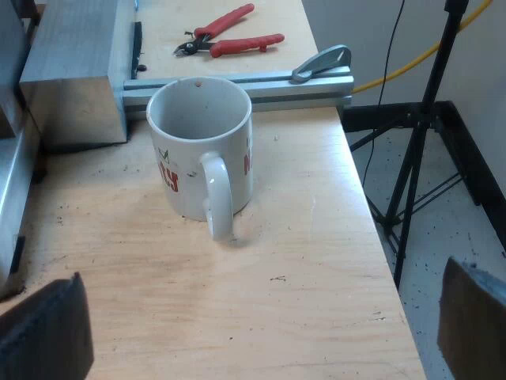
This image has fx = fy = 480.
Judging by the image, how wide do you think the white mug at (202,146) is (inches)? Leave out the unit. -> 3.0
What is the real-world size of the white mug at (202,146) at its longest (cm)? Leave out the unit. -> 12.3
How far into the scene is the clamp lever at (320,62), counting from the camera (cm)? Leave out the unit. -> 52.5
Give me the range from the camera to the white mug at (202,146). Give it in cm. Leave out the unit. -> 36.2
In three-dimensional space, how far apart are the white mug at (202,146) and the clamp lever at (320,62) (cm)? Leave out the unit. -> 22.4
